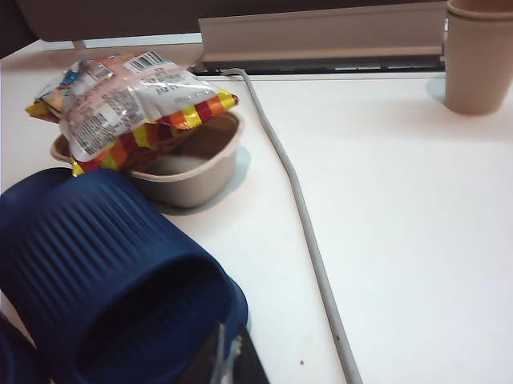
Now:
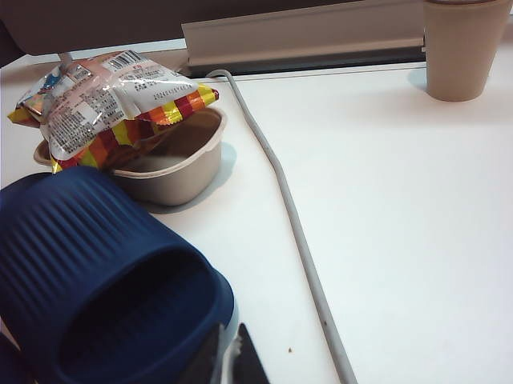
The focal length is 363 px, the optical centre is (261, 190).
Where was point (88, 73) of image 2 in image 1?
[110, 73]
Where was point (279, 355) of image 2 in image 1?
[291, 366]
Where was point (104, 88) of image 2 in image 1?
[126, 90]
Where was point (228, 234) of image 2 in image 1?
[242, 240]
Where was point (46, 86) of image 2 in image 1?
[66, 81]
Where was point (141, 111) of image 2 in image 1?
[162, 115]
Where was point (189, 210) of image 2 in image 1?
[203, 213]
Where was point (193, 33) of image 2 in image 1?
[210, 28]
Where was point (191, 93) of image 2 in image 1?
[212, 98]
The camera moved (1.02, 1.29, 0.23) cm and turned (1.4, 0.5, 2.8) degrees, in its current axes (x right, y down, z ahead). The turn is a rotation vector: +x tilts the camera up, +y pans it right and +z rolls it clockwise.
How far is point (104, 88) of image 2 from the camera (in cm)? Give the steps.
In image 1: (126, 90)
Lens distortion: small
Corrected for the turn = (126, 90) rotated by (-1.4, -0.5, -2.8) degrees = (119, 106)
Parallax in y = 106 - 88 = 18 px
Pixels from centre = 106 - 190 = -84 px
Depth = (focal length * move down - pixels from centre * move ahead) / parallax = (363 * 1.29 - (-84) * 0.23) / 18 = (468.27 - (-19.32)) / 18 = 487.59 / 18 = 27.1 cm
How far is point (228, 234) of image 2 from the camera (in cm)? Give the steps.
In image 1: (242, 240)
Lens distortion: small
Corrected for the turn = (242, 240) rotated by (-1.4, -0.5, -2.8) degrees = (241, 250)
Parallax in y = 250 - 234 = 16 px
Pixels from centre = 250 - 190 = 60 px
Depth = (focal length * move down - pixels from centre * move ahead) / parallax = (363 * 1.29 - 60 * 0.23) / 16 = (468.27 - 13.8) / 16 = 454.47 / 16 = 28.4 cm
